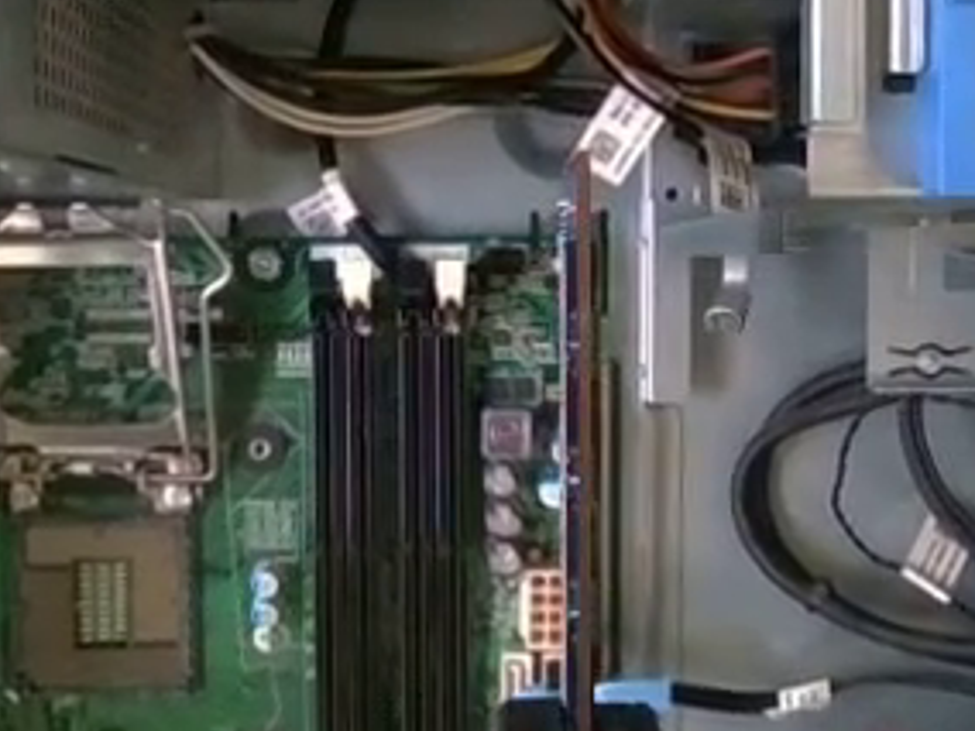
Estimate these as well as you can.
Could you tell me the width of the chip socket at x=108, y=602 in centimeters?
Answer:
Around 4.0 cm.
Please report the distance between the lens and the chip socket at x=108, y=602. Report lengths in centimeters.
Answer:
Around 31.9 cm.
